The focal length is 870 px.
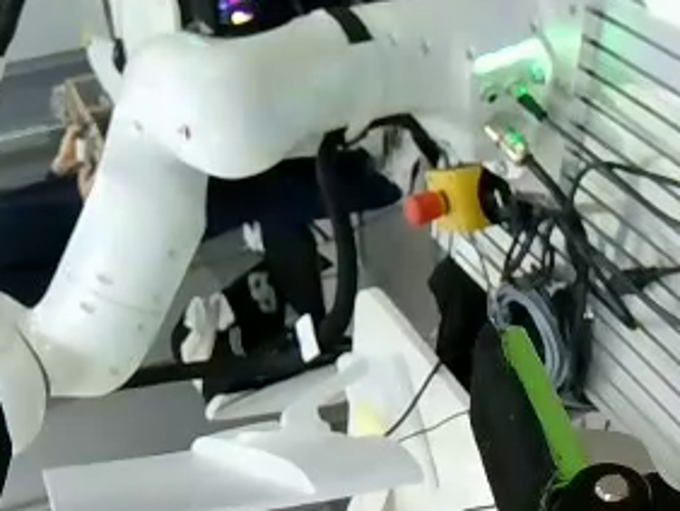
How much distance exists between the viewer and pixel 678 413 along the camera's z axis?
81.0 centimetres

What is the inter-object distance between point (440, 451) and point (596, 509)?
0.978 m

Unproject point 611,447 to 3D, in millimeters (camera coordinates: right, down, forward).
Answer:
(39, 28, 122)

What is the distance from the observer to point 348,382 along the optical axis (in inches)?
49.00

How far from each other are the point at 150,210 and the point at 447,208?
0.404m

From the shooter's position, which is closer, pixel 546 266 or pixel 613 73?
pixel 613 73

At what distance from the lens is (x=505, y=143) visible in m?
0.871

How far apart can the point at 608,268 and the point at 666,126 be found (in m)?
0.164

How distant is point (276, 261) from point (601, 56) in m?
2.059

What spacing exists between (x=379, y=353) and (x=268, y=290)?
1.649 metres

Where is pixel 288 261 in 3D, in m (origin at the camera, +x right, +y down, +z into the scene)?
(-0.158, 0.019, 2.719)

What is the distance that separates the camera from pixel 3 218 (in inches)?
76.97

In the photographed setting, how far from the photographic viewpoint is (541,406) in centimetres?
12.9

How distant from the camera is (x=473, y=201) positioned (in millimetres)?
991

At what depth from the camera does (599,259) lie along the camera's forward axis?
841 mm

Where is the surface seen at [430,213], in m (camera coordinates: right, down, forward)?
(0.105, -0.047, 1.016)

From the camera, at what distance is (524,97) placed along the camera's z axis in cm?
83.1

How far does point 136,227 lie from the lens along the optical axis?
0.724 m

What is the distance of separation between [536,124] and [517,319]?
0.750 ft
